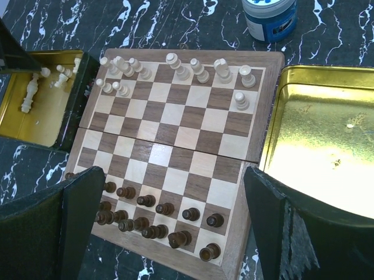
From where the picture was taken, the point at 340,135 is about 284 mm away.
From the viewpoint of this photo, the empty gold tray at 346,146 is 279 mm away.
The range from the camera to the point at 293,140 is 301 mm.
The estimated depth of the point at 188,125 from the camera is 334 mm.
The point at 233,123 lies at roughly 312 mm from the camera.
From the lens, the point at 116,240 is about 331 mm away.
The 3D distance between the point at 80,229 and the empty gold tray at 346,146 comes to 281 mm.
In this image, the depth of the point at 258,180 is roughly 122 mm.
